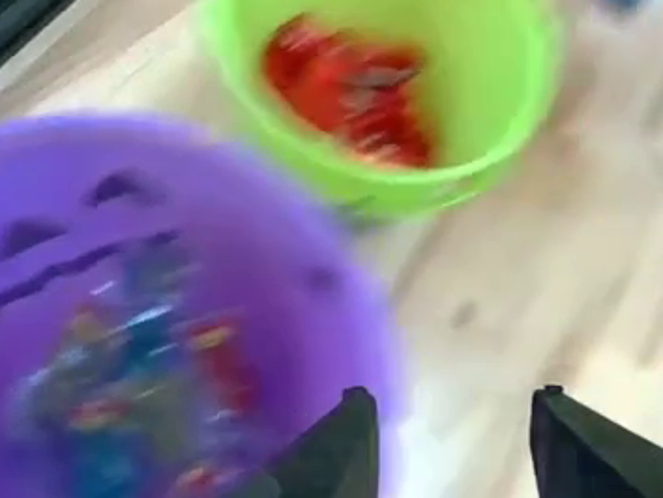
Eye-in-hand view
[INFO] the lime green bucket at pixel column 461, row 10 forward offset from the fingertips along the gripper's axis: 9.7 in
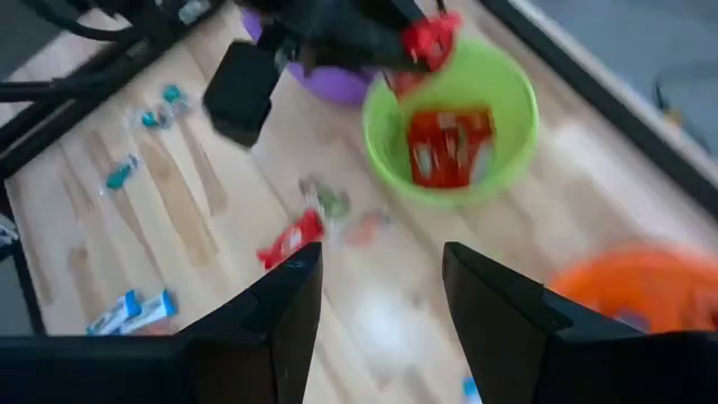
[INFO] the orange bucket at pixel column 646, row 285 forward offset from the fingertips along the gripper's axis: 5.8 in
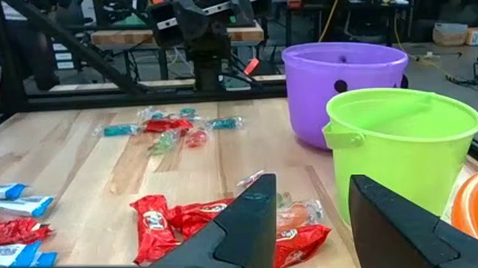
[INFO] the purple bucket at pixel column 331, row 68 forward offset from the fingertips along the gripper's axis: 13.9 in
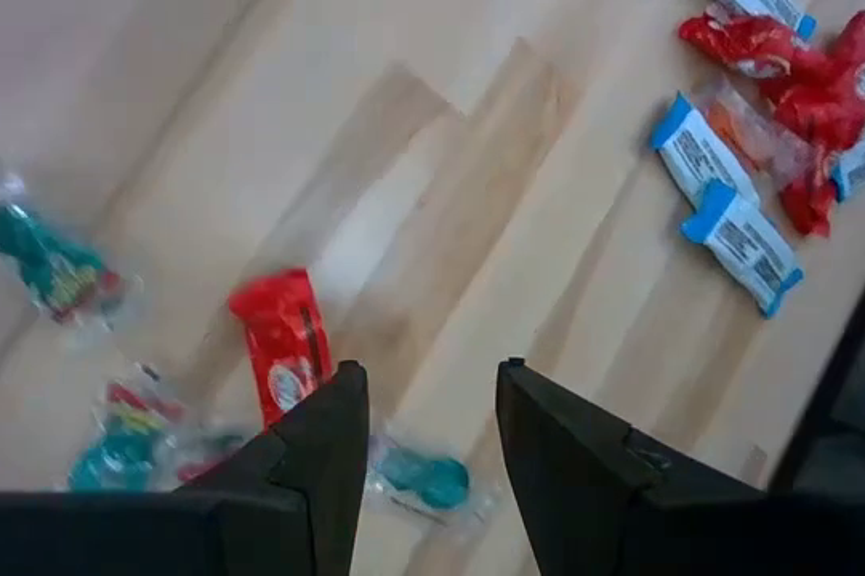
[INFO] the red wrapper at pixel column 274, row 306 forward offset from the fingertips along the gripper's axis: 3.3 in
